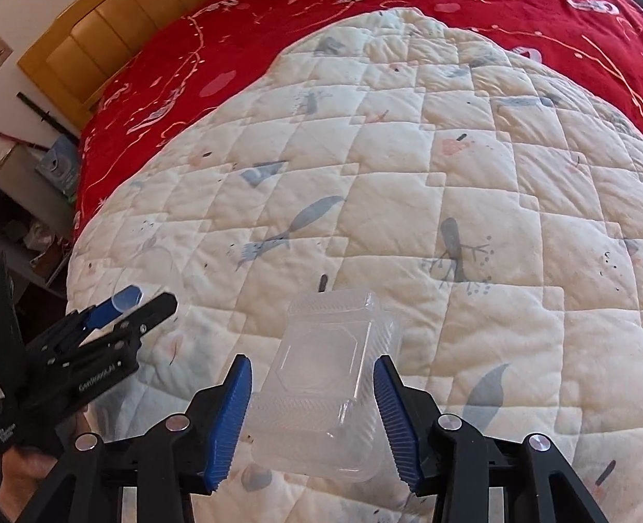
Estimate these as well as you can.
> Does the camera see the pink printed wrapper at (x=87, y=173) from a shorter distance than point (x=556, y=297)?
I'd need a view that shows the pink printed wrapper, and this one doesn't.
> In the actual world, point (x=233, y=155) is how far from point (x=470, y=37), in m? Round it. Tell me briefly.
That's roughly 0.39 m.
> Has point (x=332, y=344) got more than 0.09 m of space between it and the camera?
Yep
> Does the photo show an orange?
Nope
